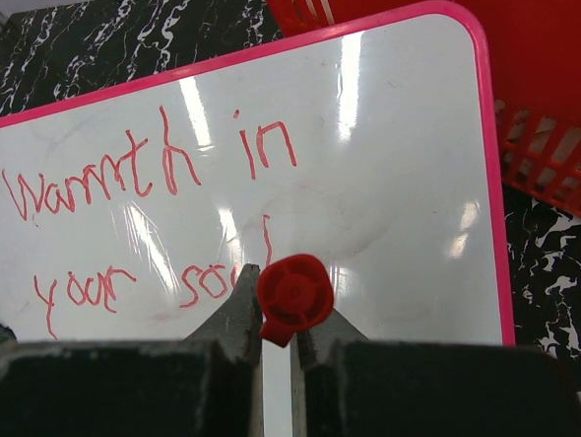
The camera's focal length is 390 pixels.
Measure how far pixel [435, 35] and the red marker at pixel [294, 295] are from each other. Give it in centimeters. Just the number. 15.8
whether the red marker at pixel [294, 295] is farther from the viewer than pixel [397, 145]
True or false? False.
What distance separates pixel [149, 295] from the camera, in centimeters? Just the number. 24.0
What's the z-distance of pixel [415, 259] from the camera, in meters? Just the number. 0.200
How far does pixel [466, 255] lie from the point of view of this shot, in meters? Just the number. 0.193
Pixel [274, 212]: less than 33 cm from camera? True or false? True.
